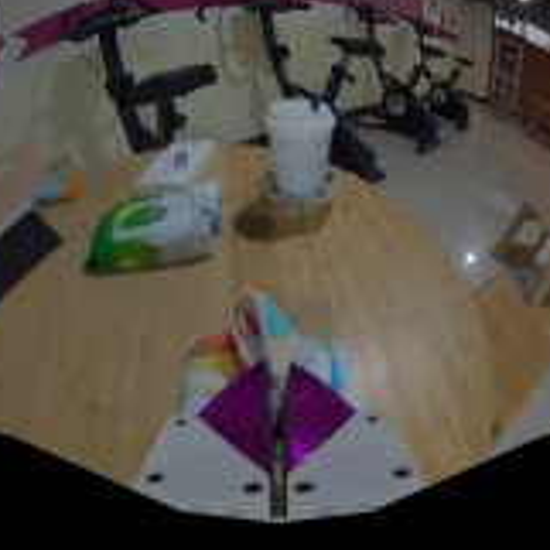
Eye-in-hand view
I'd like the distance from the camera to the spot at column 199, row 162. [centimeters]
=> Approx. 51 cm
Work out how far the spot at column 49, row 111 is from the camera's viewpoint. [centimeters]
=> Approx. 117 cm
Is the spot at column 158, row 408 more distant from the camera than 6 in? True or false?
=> True
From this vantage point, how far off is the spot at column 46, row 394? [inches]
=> Approx. 9 in
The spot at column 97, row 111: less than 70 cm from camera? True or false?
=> False
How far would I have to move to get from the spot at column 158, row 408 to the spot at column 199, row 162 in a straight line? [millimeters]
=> Approx. 430 mm
